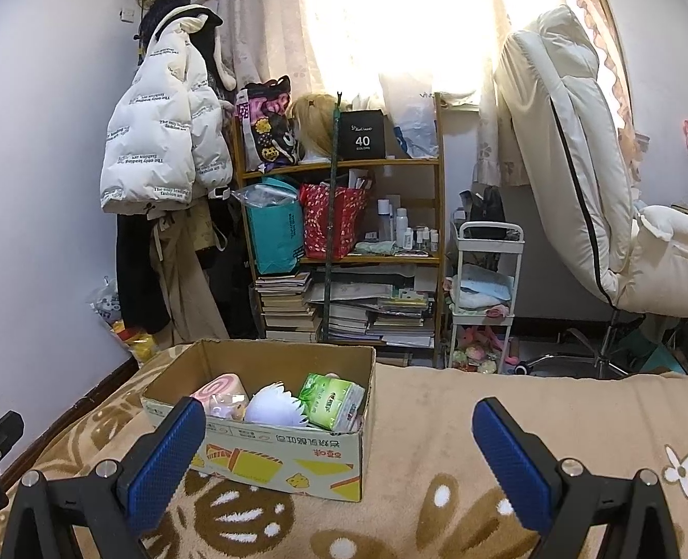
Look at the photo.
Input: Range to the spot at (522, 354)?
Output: 1131 mm
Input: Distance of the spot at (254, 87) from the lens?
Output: 889 mm
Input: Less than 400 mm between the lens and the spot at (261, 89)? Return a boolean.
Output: False
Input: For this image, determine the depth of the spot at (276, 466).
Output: 267 mm
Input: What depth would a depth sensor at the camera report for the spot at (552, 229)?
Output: 790 mm
